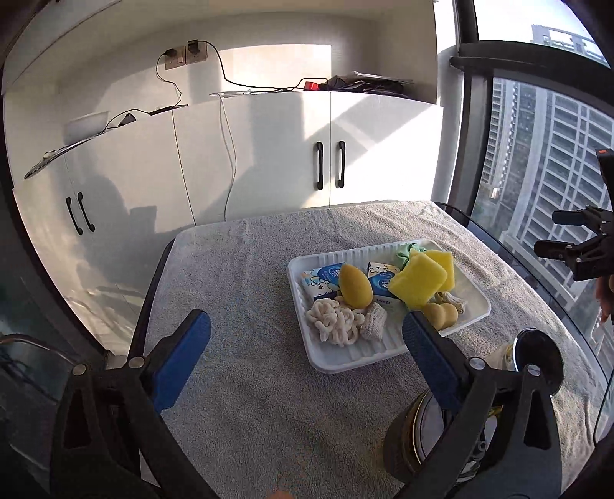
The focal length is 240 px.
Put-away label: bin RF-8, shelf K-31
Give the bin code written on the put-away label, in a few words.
Bin RF-8

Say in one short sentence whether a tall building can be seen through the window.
Yes, a tall building is visible through the window.

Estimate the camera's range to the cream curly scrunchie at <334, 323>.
255 millimeters

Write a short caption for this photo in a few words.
Assorted items on a towel-covered table

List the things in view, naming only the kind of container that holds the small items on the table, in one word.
Tray

